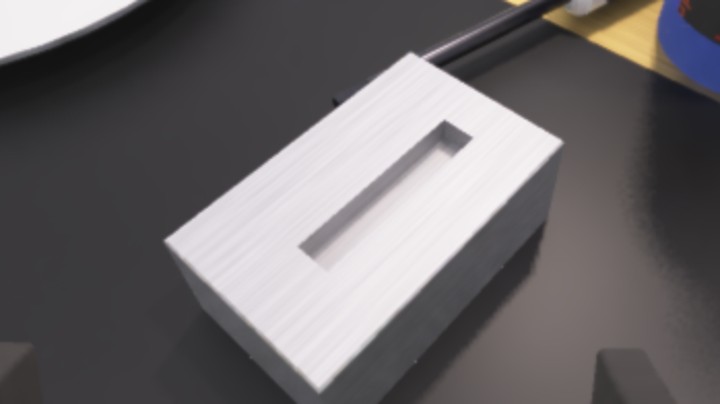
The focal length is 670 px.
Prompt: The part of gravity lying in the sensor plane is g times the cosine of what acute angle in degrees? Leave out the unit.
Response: 54

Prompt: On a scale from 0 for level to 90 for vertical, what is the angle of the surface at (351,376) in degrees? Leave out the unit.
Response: 89

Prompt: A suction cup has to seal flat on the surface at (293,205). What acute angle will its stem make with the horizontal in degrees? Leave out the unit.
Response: 90

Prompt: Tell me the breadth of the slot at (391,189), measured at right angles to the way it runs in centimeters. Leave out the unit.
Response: 0.8

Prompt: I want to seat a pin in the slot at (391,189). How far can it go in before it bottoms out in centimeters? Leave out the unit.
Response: 0.6

